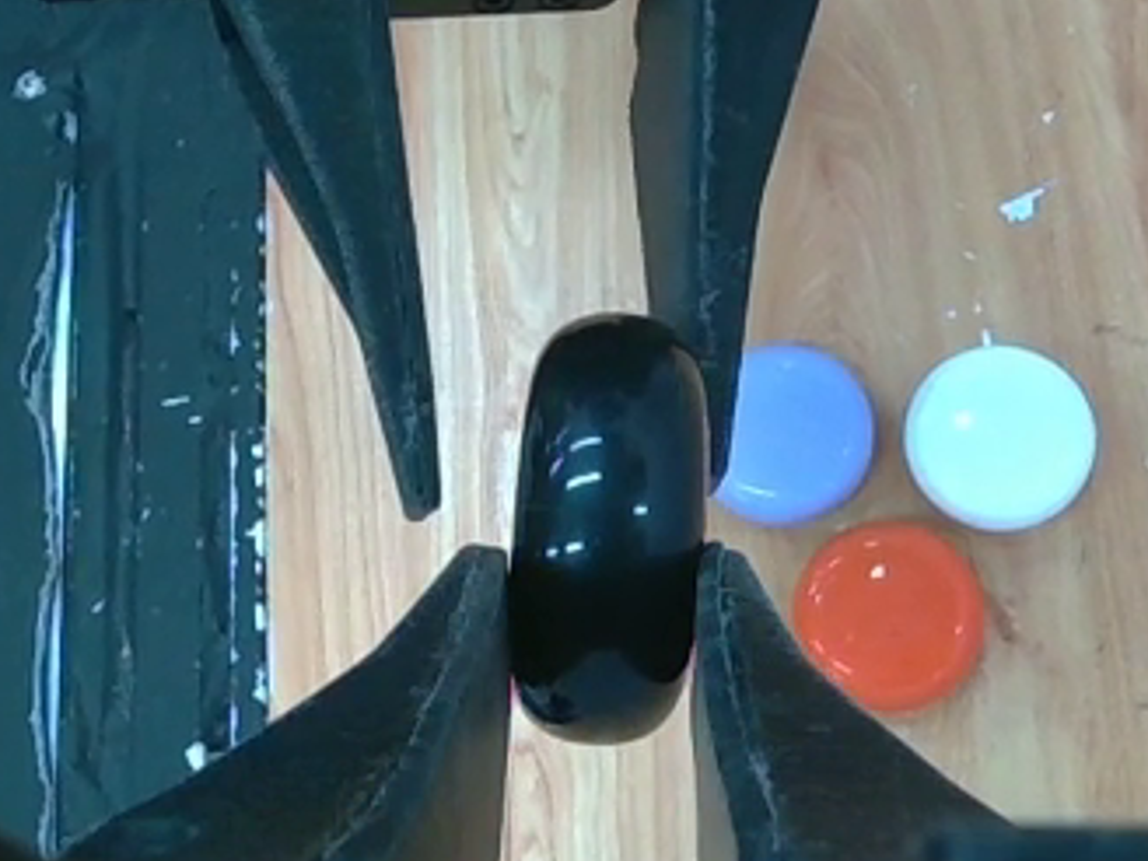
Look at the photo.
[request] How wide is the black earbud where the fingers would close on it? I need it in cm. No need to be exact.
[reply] 2 cm
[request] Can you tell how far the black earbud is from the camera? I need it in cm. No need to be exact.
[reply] 14 cm
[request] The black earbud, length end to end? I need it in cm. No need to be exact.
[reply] 5 cm
